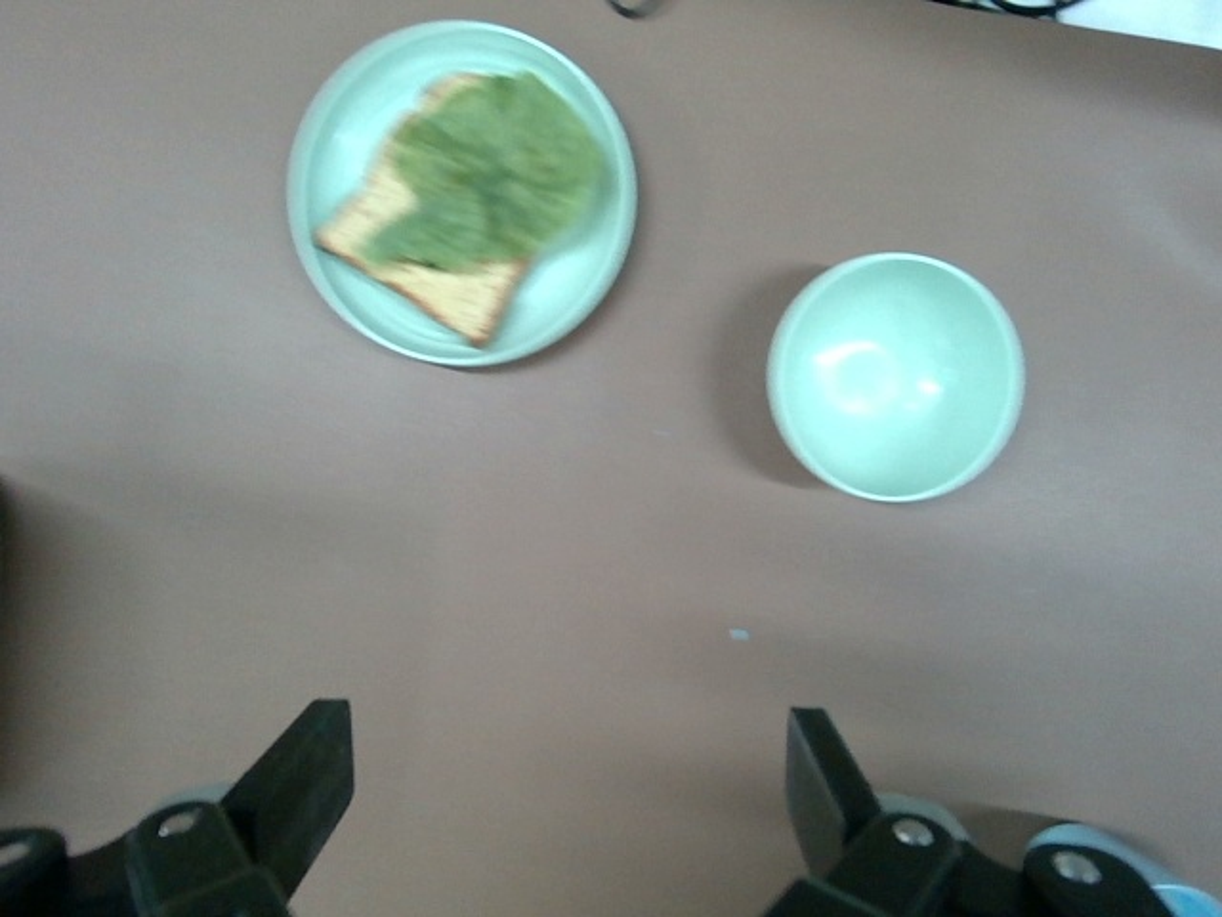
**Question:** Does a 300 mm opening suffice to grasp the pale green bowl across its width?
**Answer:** Yes

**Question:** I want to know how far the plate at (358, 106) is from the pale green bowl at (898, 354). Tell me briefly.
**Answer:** That's roughly 357 mm.

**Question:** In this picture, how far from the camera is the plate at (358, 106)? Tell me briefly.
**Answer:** 442 mm from the camera.

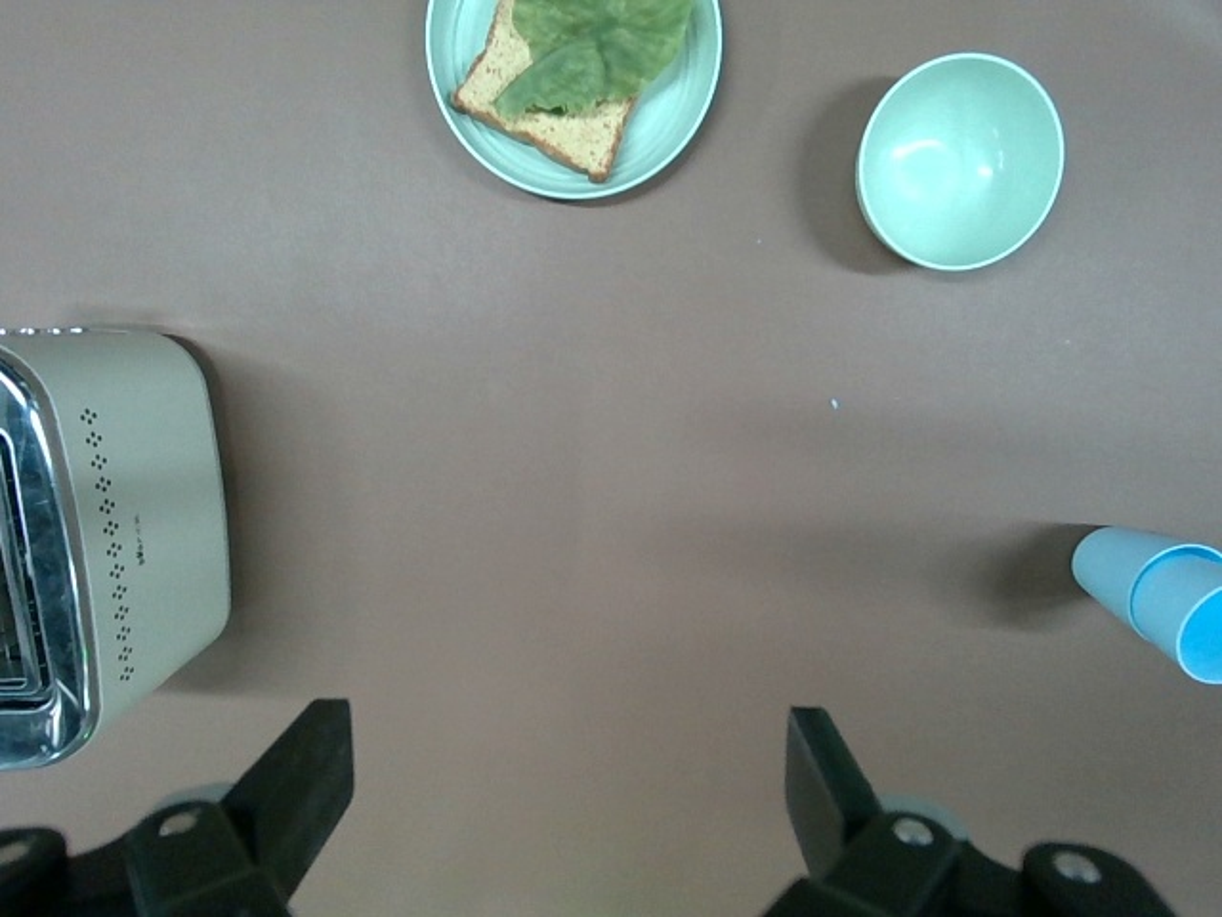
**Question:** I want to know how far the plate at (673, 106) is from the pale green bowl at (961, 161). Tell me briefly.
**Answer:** That's roughly 207 mm.

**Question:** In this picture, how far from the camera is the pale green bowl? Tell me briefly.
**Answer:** 518 mm from the camera.

